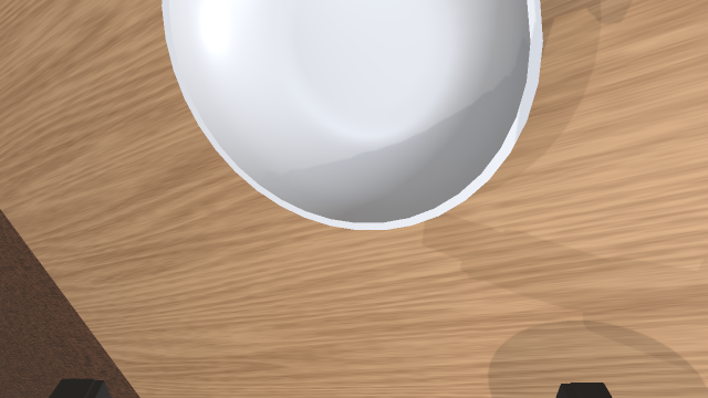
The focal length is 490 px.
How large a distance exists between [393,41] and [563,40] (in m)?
0.053

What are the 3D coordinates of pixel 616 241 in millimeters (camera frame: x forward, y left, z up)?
(171, -92, -15)

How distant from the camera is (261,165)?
0.617ft

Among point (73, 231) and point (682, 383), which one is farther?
point (73, 231)

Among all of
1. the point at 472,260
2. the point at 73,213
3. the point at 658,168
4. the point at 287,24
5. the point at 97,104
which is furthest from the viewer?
the point at 73,213

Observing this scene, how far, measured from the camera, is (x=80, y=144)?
0.258 m

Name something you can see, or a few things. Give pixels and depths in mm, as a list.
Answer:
- bowl (358, 97): 178 mm

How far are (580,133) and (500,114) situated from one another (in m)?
0.033

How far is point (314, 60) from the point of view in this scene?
17.8 centimetres

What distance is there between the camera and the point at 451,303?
0.697 ft

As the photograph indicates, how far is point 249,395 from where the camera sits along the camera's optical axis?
12.26 inches

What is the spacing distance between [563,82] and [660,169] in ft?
0.136

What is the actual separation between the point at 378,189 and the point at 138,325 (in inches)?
8.90

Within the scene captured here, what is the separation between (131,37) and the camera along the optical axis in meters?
0.211

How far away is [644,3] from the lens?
0.136m

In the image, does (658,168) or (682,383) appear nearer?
(658,168)

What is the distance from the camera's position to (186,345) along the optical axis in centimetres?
31.2

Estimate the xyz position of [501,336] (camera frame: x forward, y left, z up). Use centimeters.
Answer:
(21.1, -6.4, -5.9)
